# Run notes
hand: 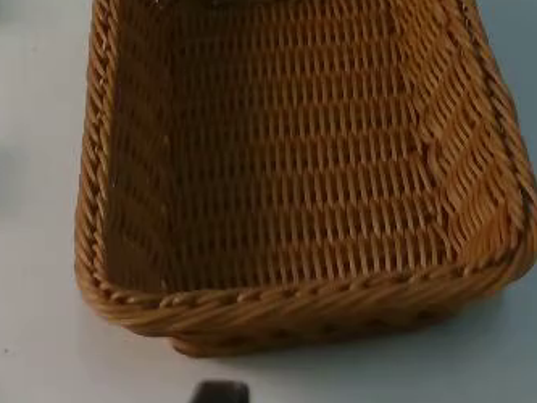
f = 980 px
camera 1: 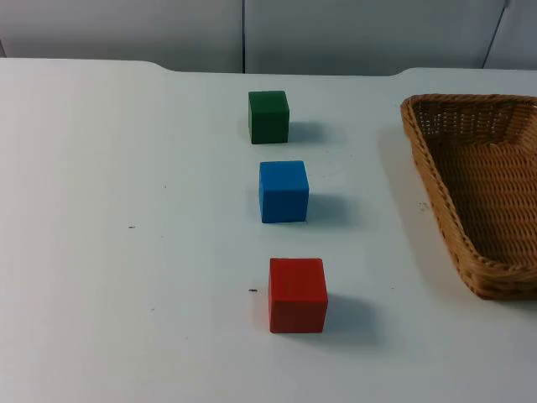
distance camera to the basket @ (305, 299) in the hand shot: 39.6cm.
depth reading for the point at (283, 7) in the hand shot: 60.5cm.
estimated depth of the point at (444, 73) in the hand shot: 50.0cm.
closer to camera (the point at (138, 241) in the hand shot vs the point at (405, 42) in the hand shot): The point at (138, 241) in the hand shot.
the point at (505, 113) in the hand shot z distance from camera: 43.9cm.
